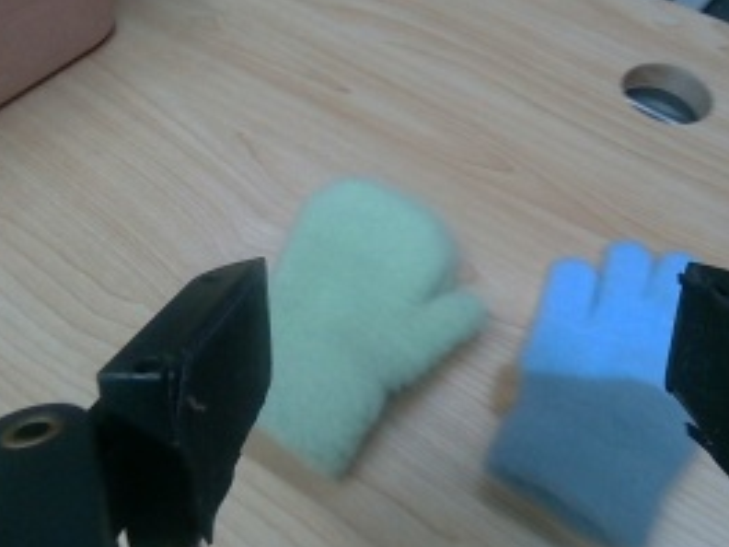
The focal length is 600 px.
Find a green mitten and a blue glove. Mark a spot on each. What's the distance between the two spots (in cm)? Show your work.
Green mitten: at (363, 316), depth ~ 22.3 cm
Blue glove: at (600, 385), depth ~ 22.0 cm
Gap across the image ~ 9.1 cm
Depth gap = 22.3 - 22.0 = 0.3 cm
Total distance = sqrt(gap across the image**2 + depth gap**2) = sqrt(9.1**2 + 0.3**2) = 9.1 cm
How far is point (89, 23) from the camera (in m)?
0.315
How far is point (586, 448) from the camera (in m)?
0.201
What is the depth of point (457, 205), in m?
0.278
